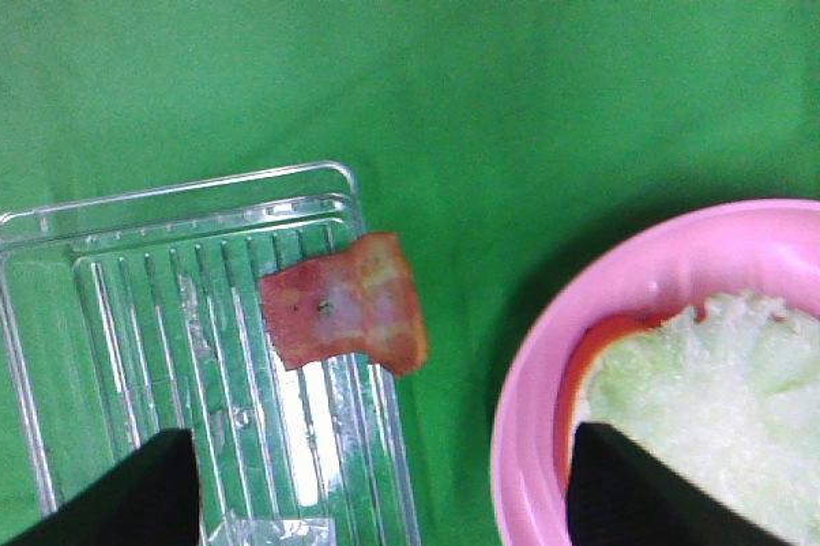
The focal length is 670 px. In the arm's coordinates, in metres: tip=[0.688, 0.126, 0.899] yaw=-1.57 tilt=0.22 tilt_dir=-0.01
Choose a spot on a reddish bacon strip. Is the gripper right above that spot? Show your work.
Reddish bacon strip: pixel (343, 302)
Where the gripper would land: (374, 353)
Gap right in the image ≈ -0.012 m
Gap up in the image ≈ 0.005 m
Image right, in the arm's axes = (cos(yaw), sin(yaw)) = (cos(-1.57), sin(-1.57)) = (0.001, -1.000)
Image up, in the arm's axes = (-sin(yaw), cos(yaw)) = (1.000, 0.001)
Move = gap right × image right + gap up × image up = -0.012 × (0.001, -1.000) + 0.005 × (1.000, 0.001) = (0.005, 0.012) m
New position = tip + move = (0.688, 0.126) + (0.005, 0.012) = (0.693, 0.138) m
Length of the move = √(0.005² + 0.012²) = 0.013 m
Lined up (within 0.02 m)? 0.013 < 0.02, so yes
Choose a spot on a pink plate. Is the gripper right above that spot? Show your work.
Pink plate: pixel (758, 245)
Where the gripper would land: (374, 353)
Gap right in the image ≈ 0.148 m
Gap up in the image ≈ 0.034 m
Image right, in the arm's axes = (cos(yaw), sin(yaw)) = (cos(-1.57), sin(-1.57)) = (0.001, -1.000)
Image up, in the arm's axes = (-sin(yaw), cos(yaw)) = (1.000, 0.001)
Move = gap right × image right + gap up × image up = 0.148 × (0.001, -1.000) + 0.034 × (1.000, 0.001) = (0.034, -0.148) m
New position = tip + move = (0.688, 0.126) + (0.034, -0.148) = (0.722, -0.022) m
Length of the move = √(0.034² + (-0.148)²) = 0.152 m
Lined up (within 0.02 m)? 0.152 ≥ 0.02, so no
